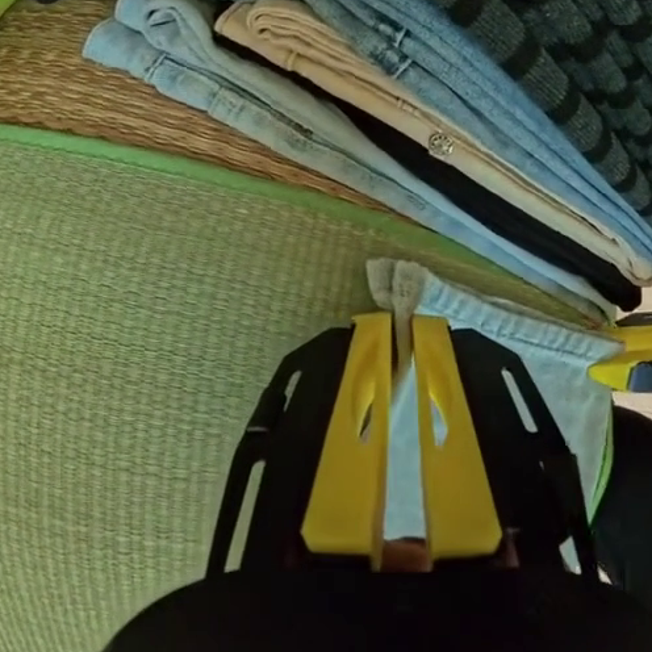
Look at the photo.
- In this picture, how far from the camera is the point at (130, 446)?
- 175 millimeters
- What distance separates the point at (256, 383) from the camera?
- 195 millimeters
- How far away from the viewer does the point at (268, 255) sit?
- 199 millimeters
- The point at (533, 304) or the point at (623, 175), farther from camera?
- the point at (533, 304)
- How far is the point at (484, 71) from where the picture was taken?
- 116 millimeters
- The point at (196, 326) is how far from the camera?
- 188 millimeters
